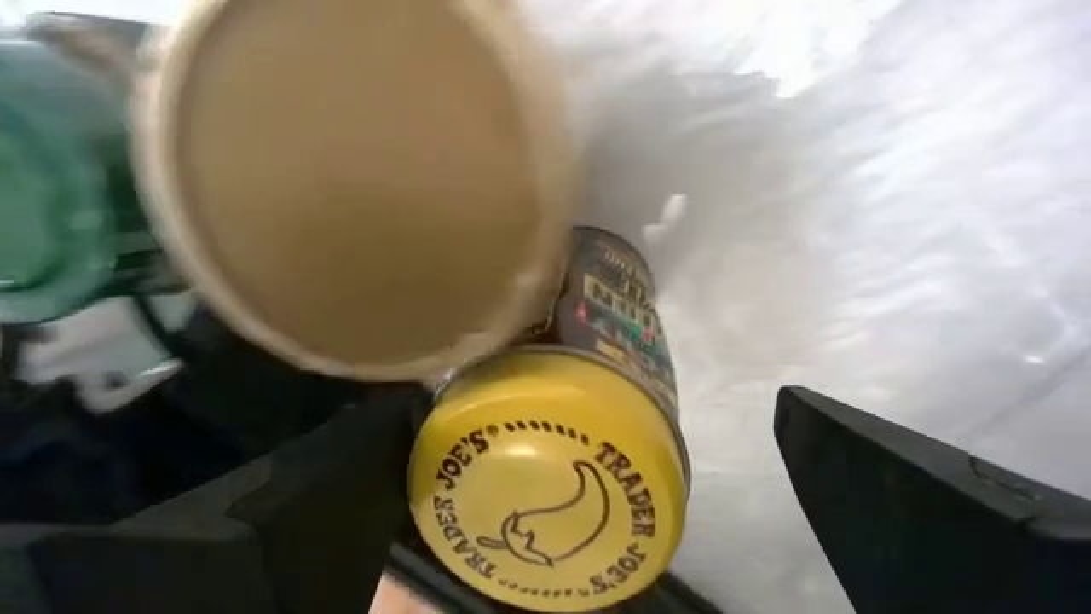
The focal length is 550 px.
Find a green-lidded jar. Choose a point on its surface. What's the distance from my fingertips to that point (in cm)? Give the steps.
Where the fingertips would meet: pixel (601, 408), depth ≈ 11.0 cm
Green-lidded jar: pixel (77, 244), depth ≈ 8.7 cm
Forward = object depth - fingertip depth = 8.7 - 11.0 = -2.3 cm
Right of the fingertips ≈ -8.5 cm
Down from the fingertips ≈ -3.0 cm
Distance = √(forward² + right² + down²) = √((-2.3)² + (-8.5)² + (-3.0)²) = 9.3 cm
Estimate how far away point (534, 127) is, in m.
0.068
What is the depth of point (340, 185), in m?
0.075
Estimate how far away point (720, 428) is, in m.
0.213
